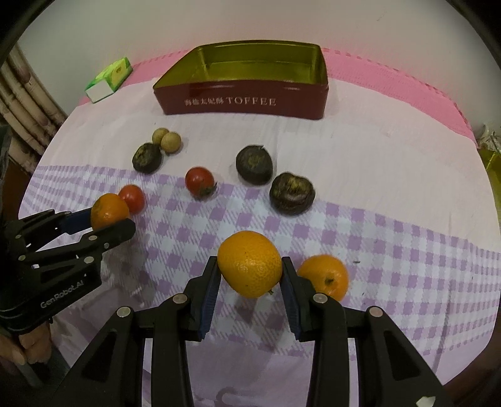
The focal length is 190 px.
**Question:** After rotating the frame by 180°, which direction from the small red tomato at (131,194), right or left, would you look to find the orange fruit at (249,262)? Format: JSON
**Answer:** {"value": "left"}

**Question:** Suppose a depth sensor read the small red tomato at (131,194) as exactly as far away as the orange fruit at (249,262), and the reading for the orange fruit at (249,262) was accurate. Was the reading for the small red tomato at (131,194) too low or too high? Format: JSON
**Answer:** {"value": "too low"}

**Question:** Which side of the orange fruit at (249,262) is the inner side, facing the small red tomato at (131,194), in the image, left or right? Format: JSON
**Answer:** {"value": "left"}

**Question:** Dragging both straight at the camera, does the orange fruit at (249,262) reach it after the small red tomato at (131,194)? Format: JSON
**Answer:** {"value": "no"}

